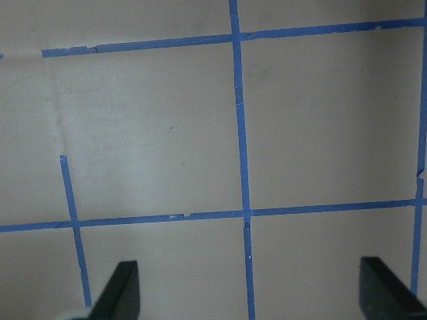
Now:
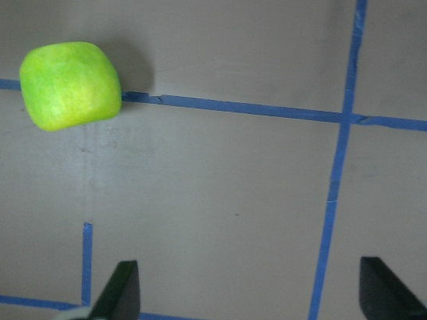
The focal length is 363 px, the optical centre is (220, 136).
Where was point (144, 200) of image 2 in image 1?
[100, 129]
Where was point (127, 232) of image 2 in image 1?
[93, 157]
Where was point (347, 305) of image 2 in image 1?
[271, 185]
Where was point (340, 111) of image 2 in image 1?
[231, 32]
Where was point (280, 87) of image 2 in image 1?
[182, 23]
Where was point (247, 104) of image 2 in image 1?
[160, 41]
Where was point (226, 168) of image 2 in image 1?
[156, 93]
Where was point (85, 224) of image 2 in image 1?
[61, 156]
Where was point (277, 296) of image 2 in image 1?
[216, 187]
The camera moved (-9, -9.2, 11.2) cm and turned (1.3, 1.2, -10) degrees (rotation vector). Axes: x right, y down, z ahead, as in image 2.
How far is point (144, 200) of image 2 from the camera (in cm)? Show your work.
Match in image 1: (100, 129)
Lens distortion: small
Without the rotation = (100, 129) rotated by (-1.3, -1.2, 10) degrees = (94, 116)
Disparity in y = 116 − 200 = -84 px
Pixels from centre = 116 − 136 = -20 px
Depth = (focal length × move down − pixels from centre × move ahead) / disparity = (363 × (-9.2) − (-20) × 11.2) / (-84) = (-3339.6 − (-224)) / (-84) = -3115.6 / (-84) = 37.1 cm
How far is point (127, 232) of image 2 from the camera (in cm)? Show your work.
Match in image 1: (93, 157)
Lens distortion: small
Without the rotation = (93, 157) rotated by (-1.3, -1.2, 10) degrees = (82, 142)
Disparity in y = 142 − 232 = -90 px
Pixels from centre = 142 − 136 = 6 px
Depth = (focal length × move down − pixels from centre × move ahead) / disparity = (363 × (-9.2) − 6 × 11.2) / (-90) = (-3339.6 − 67.2) / (-90) = -3406.8 / (-90) = 37.9 cm
